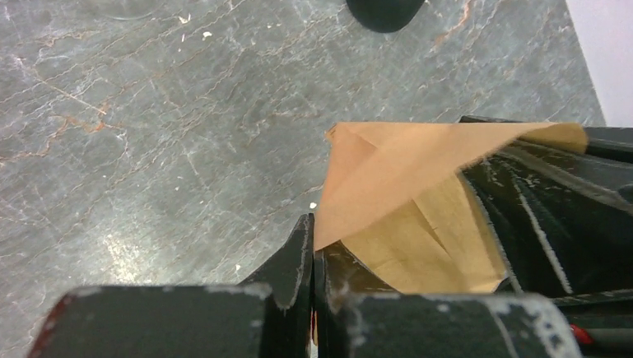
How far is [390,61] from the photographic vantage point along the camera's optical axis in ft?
1.358

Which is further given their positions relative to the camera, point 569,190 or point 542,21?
point 542,21

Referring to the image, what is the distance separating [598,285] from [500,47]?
435 mm

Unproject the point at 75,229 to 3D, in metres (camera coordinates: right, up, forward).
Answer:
(-0.213, -0.044, 0.313)

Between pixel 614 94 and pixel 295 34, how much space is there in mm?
480

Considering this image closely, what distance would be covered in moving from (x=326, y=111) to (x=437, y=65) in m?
0.159

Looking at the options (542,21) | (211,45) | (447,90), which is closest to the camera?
(211,45)

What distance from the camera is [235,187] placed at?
14.01 inches

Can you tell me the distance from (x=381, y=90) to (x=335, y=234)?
12.76 inches

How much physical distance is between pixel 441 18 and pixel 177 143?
347 mm

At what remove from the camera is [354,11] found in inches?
15.61

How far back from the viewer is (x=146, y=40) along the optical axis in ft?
1.105

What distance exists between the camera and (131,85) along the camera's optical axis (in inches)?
13.04

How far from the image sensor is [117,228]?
323 millimetres

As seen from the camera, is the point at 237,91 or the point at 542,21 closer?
the point at 237,91

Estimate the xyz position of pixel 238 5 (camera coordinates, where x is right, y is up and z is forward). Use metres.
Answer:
(-0.080, 0.179, 0.364)

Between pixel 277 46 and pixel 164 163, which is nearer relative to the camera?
pixel 164 163

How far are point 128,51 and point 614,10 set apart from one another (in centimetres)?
62.7

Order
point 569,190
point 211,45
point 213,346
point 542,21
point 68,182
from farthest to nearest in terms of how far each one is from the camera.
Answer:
1. point 542,21
2. point 211,45
3. point 68,182
4. point 569,190
5. point 213,346

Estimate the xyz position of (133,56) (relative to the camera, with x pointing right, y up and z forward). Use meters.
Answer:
(-0.172, 0.115, 0.333)

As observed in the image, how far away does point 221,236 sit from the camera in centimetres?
35.0

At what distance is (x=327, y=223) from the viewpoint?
12.7 cm

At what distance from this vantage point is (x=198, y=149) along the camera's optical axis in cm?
34.7
